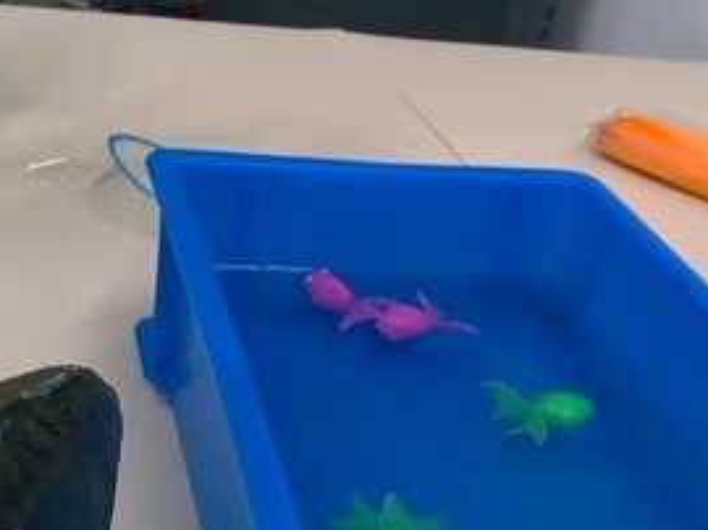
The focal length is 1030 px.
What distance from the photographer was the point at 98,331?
0.399m

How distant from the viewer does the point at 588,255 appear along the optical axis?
42.1 cm

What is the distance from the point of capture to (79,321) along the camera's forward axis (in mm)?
403

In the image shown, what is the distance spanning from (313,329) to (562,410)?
0.101 meters

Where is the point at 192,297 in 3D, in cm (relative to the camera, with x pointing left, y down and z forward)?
(4.5, 0.9, 28.9)

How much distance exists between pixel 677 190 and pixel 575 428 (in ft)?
1.069

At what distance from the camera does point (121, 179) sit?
1.706ft

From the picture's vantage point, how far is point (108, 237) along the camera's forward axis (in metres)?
0.467

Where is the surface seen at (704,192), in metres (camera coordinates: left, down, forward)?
(-0.223, -0.046, 0.649)

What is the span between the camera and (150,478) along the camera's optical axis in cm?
32.4

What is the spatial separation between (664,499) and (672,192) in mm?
343

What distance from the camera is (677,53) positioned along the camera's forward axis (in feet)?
3.360

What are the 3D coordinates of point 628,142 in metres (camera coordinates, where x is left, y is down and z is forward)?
(-0.178, -0.079, 0.665)

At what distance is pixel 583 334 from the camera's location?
419 millimetres

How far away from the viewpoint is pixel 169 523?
30.7 centimetres

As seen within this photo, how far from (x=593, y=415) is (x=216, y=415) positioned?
17.2 centimetres
